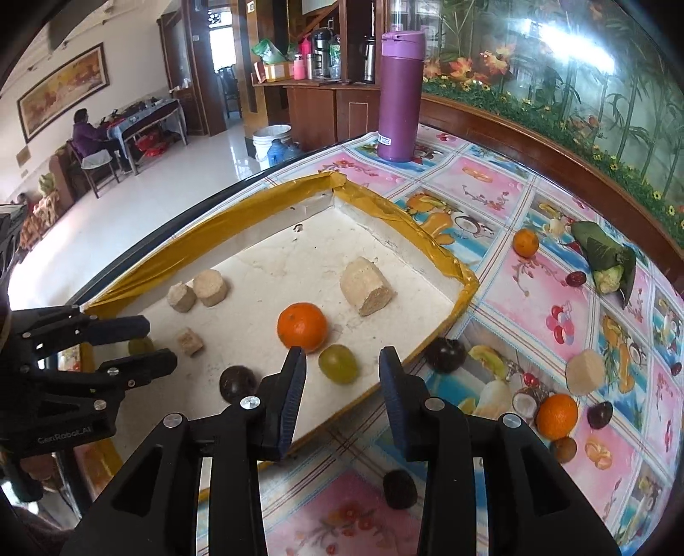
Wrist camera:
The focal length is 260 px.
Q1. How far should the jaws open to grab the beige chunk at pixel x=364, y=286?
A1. about 32 mm

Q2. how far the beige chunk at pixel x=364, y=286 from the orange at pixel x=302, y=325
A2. about 51 mm

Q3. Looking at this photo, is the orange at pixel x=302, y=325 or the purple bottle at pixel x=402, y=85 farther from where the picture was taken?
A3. the purple bottle

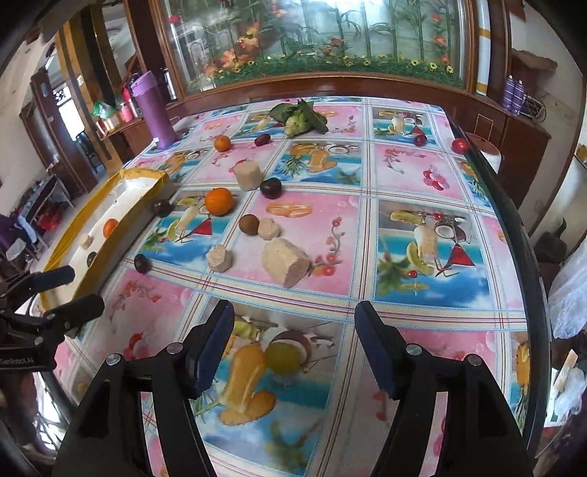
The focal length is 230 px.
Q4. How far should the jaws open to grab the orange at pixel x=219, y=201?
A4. about 34 mm

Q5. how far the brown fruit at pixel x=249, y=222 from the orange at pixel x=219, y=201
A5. about 54 mm

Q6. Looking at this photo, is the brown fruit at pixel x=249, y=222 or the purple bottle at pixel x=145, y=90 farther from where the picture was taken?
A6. the purple bottle

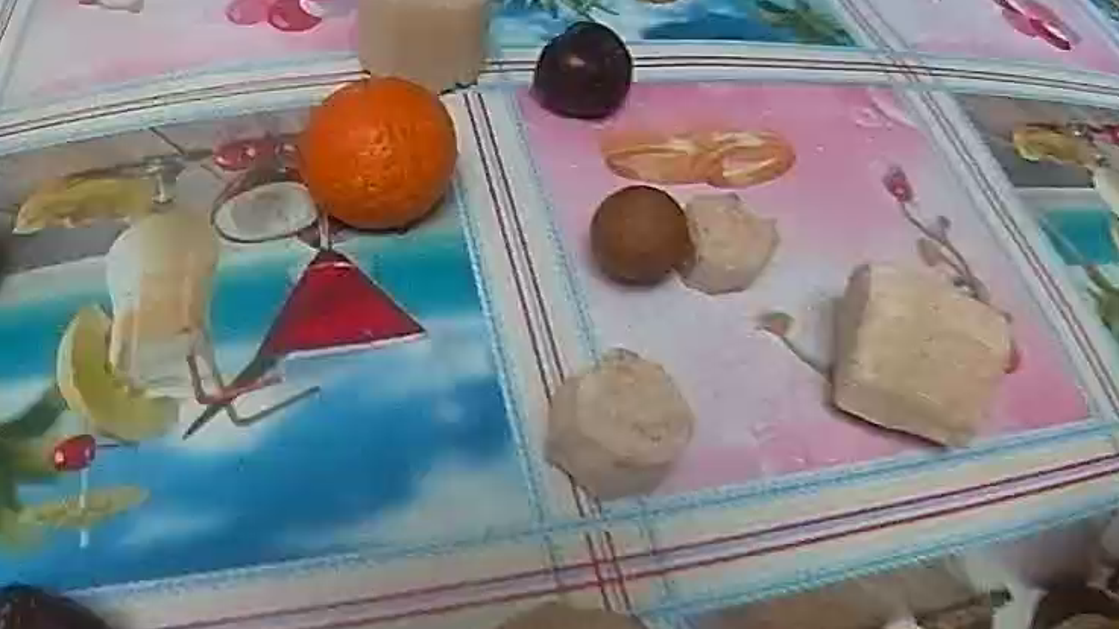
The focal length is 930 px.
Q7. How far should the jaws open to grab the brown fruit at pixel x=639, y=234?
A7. about 21 mm

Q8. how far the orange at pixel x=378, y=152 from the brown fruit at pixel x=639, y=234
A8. about 57 mm

